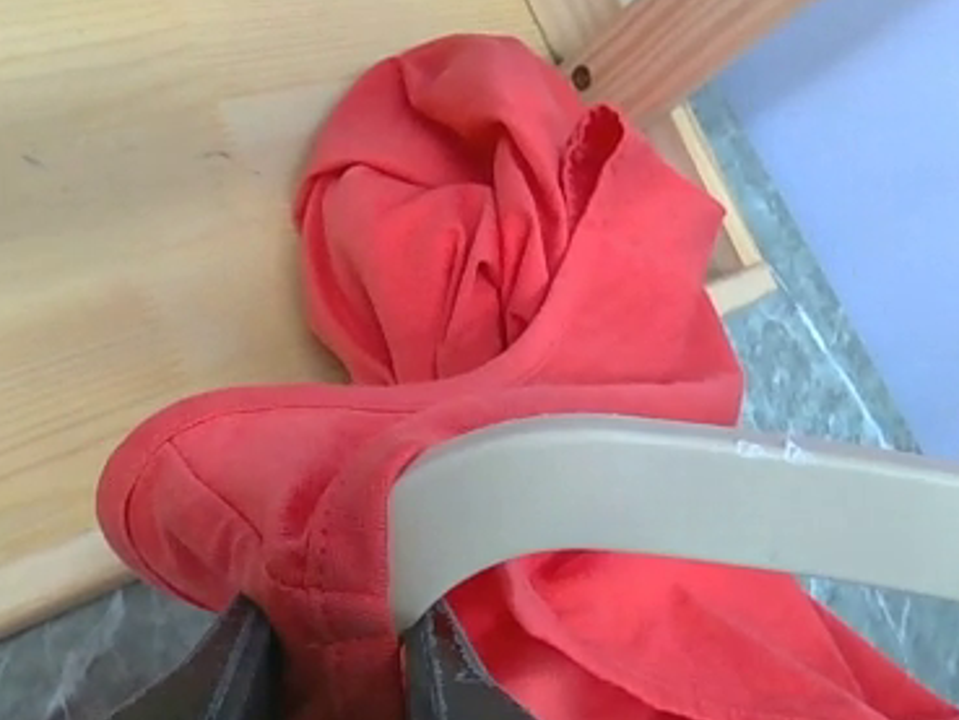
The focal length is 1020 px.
fingertip-to-garment at (508, 250) lateral offset: right: 41 millimetres
camera depth of the garment at (508, 250): 329 millimetres
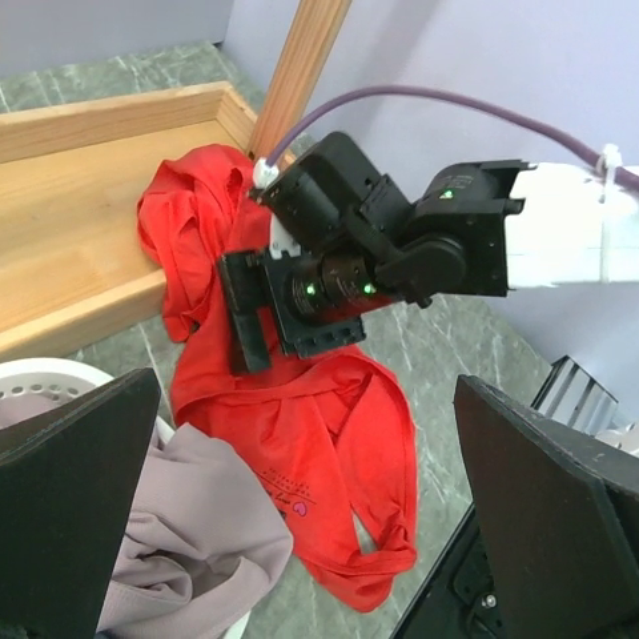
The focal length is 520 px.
fingertip-to-mauve cloth at (208, 539) lateral offset: left: 59 millimetres
camera depth of the mauve cloth at (208, 539): 287 millimetres
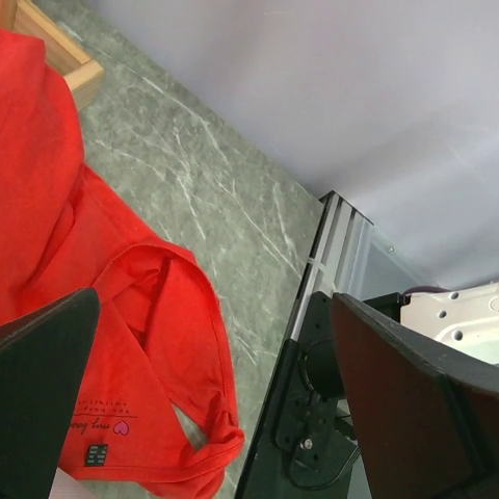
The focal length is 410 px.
fingertip-to-garment at (9, 226) lateral offset: left: 156 millimetres
camera depth of the garment at (9, 226): 295 millimetres
